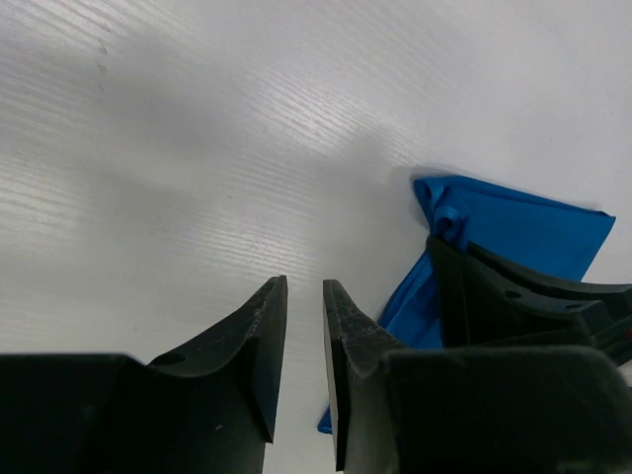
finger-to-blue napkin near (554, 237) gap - 11.3 inches.
